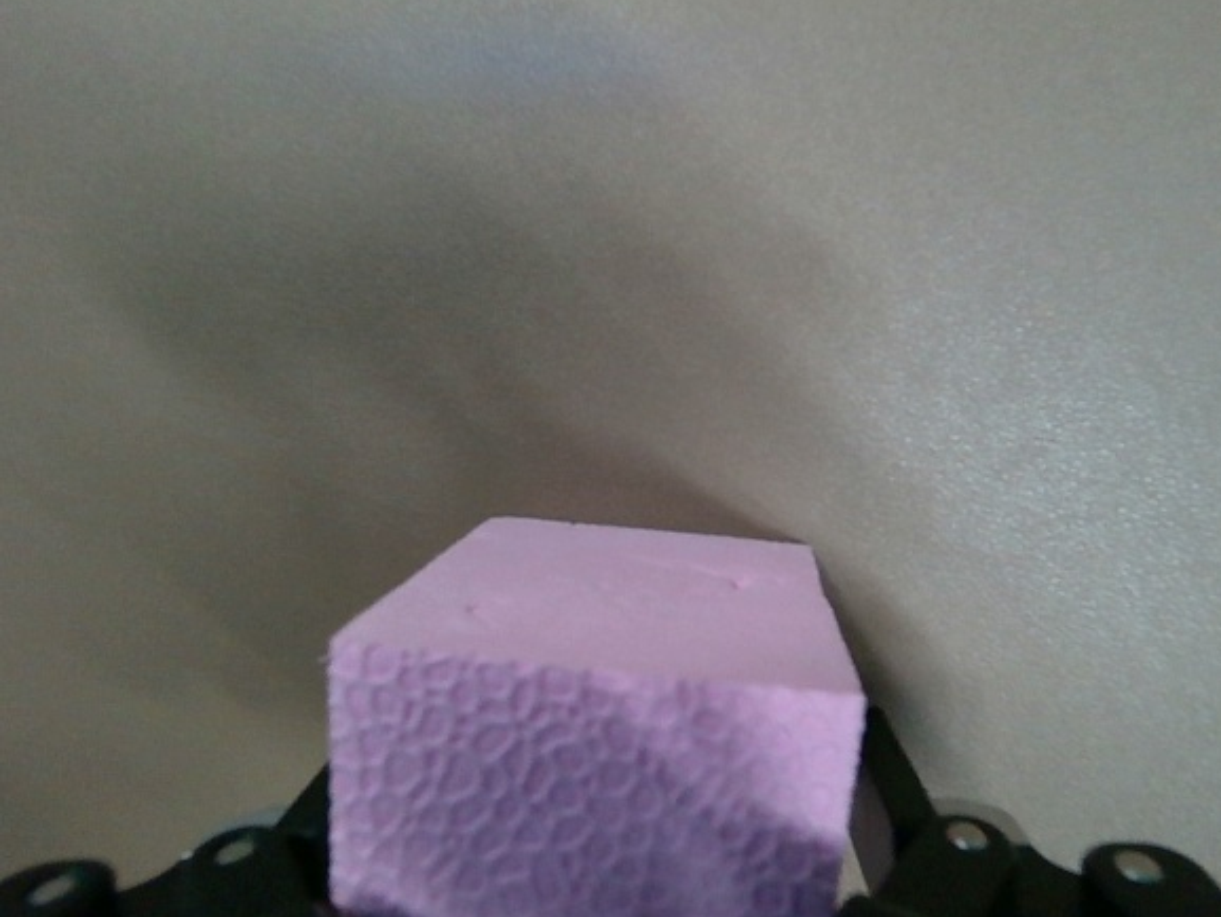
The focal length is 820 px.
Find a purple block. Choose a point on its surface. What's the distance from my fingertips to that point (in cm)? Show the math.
Where the fingertips would meet: pixel (627, 727), depth ≈ 16.4 cm
Purple block: pixel (598, 723), depth ≈ 9.1 cm
Forward = object depth − fingertip depth = 9.1 − 16.4 = -7.3 cm
Right of the fingertips ≈ 0.2 cm
Down from the fingertips ≈ -2.7 cm
Straight-line distance = √(forward² + right² + down²) = √((-7.3)² + 0.2² + (-2.7)²) = 7.8 cm
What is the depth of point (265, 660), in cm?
16.2
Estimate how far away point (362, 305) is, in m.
0.150
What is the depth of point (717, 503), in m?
0.150
